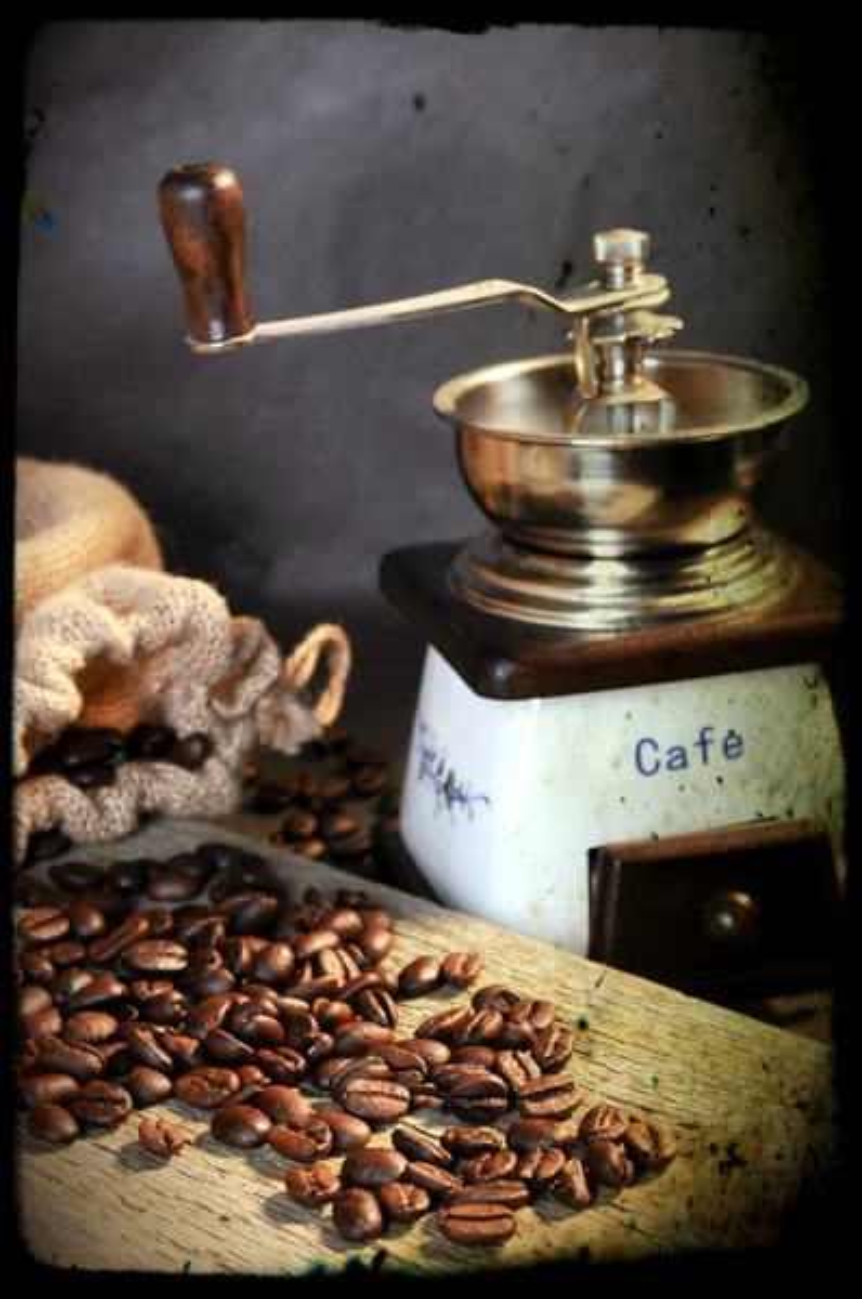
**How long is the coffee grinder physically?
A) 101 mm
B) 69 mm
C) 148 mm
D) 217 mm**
D) 217 mm

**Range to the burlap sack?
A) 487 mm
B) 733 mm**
B) 733 mm

